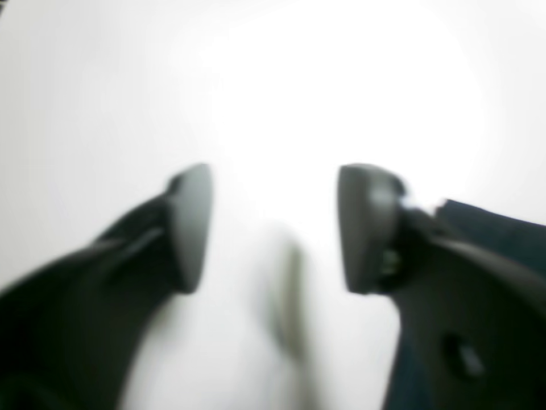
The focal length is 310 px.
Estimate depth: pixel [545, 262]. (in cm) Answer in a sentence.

The distance from the camera to pixel [545, 262] is 15.9 cm.

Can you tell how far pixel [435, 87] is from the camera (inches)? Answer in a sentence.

The estimated depth of pixel [435, 87] from the camera is 7.0 in.

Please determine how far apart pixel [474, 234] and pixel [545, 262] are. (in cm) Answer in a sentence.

The straight-line distance between pixel [474, 234] and pixel [545, 262] is 4.0 cm.

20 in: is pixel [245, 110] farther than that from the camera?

no

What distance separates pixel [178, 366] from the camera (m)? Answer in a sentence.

Measured from the camera, pixel [178, 366] is 0.162 m away.

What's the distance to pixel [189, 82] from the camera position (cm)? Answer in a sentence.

Pixel [189, 82] is at a depth of 18.5 cm.

